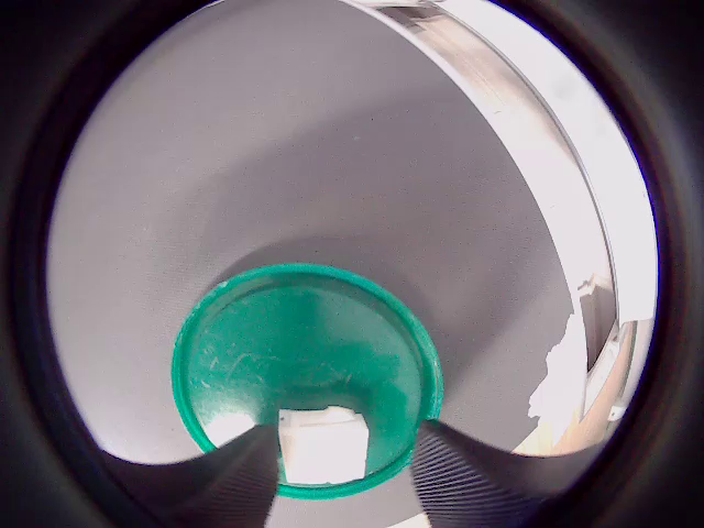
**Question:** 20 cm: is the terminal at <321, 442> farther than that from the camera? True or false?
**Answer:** false

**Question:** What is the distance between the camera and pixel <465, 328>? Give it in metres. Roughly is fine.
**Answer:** 0.09 m

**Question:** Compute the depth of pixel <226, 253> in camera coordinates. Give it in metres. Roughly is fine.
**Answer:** 0.08 m

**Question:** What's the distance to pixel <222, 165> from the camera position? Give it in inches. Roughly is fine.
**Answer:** 3 in

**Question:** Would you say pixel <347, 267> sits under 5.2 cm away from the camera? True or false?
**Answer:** false

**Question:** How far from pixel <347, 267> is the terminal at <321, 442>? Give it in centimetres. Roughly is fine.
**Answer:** 5 cm

